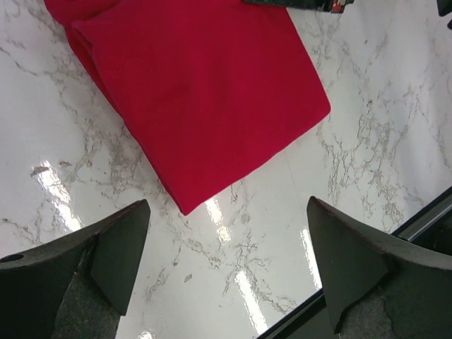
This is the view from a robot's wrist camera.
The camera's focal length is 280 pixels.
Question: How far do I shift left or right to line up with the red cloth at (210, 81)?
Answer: 0.016 m left

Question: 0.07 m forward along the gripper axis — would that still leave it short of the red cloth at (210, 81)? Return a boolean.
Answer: True

